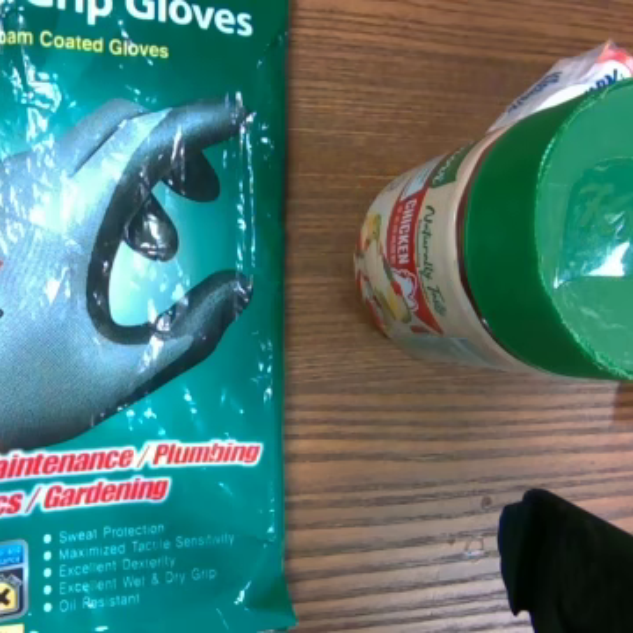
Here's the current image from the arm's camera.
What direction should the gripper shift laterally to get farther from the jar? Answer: left
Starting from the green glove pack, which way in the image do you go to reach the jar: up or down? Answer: down
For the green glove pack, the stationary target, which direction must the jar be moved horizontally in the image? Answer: left
